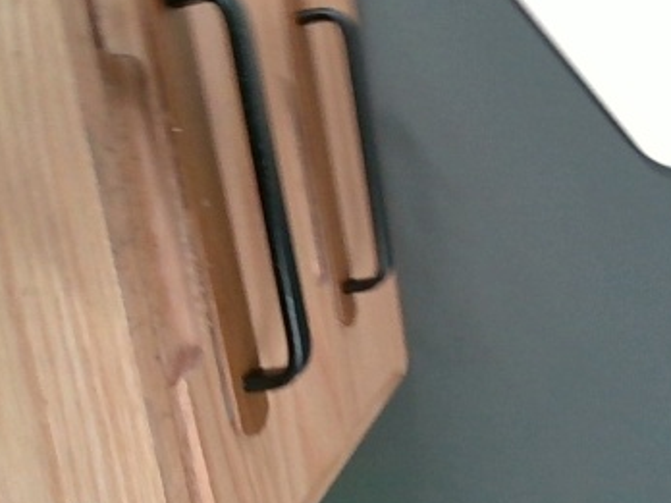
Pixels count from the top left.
Prompt: What depth would a depth sensor at the camera report for the point at <22, 496>, in mm? A rough figure will do. Just the number.
Response: 291

Prompt: What's the range from the camera to the point at <2, 299>, in mm? A rough figure will do. Just the number.
Response: 274

Prompt: Not the pixel distance, the real one: how far is the point at <22, 496> from the point at <373, 282>, in mm? A rough figure will do. Just the number.
Response: 231

